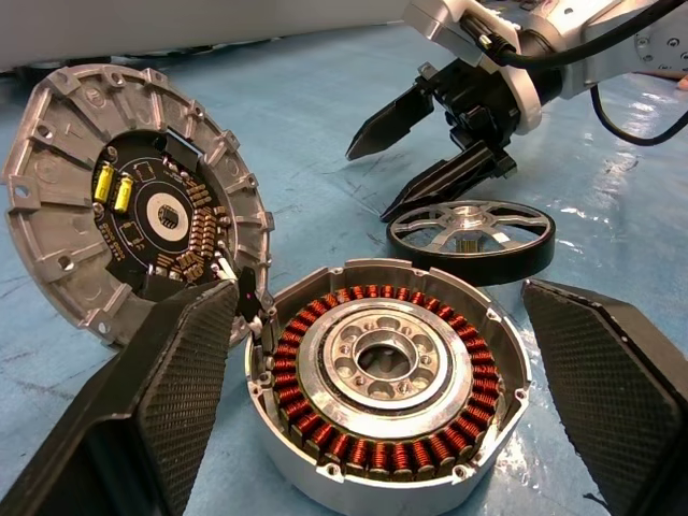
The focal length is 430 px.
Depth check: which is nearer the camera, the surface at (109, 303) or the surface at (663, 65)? surface at (109, 303)
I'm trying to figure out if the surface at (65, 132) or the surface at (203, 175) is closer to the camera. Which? surface at (65, 132)
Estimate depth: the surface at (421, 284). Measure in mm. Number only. 173
